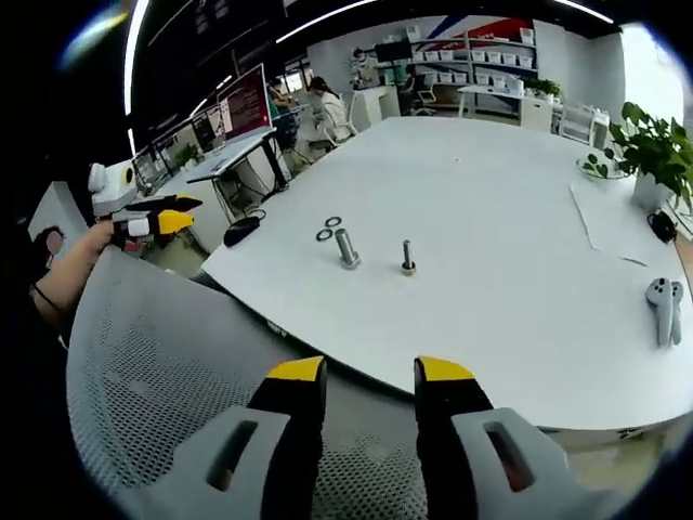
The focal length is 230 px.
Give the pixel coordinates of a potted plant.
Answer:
(655, 146)

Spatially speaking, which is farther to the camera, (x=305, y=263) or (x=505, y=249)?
(x=305, y=263)

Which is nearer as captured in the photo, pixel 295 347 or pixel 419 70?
pixel 295 347

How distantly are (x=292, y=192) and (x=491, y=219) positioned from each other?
52.2 centimetres

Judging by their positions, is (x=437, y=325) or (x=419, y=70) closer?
(x=437, y=325)

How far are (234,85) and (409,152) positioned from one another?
720mm

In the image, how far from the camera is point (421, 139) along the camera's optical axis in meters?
0.751

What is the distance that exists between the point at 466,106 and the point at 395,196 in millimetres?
4533

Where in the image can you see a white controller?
(663, 295)

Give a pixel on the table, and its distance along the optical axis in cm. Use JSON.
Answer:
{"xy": [509, 195], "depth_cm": 41.3}

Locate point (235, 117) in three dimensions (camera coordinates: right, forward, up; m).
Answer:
(-0.482, 0.665, 0.549)

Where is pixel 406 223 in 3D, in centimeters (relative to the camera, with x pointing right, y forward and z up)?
(8.6, 41.4, 6.5)

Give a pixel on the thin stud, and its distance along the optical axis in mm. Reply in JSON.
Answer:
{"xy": [408, 257], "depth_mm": 319}

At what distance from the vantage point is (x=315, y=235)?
44.8 cm

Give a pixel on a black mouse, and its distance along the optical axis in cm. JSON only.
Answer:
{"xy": [244, 228], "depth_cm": 51.3}

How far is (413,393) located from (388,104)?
13.508ft

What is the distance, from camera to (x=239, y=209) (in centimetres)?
223.3

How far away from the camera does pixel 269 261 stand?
42.5 centimetres

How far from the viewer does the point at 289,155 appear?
2.656m

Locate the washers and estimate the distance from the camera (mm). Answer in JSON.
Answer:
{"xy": [325, 235], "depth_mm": 441}

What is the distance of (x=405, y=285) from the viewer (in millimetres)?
317

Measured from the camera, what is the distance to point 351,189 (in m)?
0.558

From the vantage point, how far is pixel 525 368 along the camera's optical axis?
0.188 m
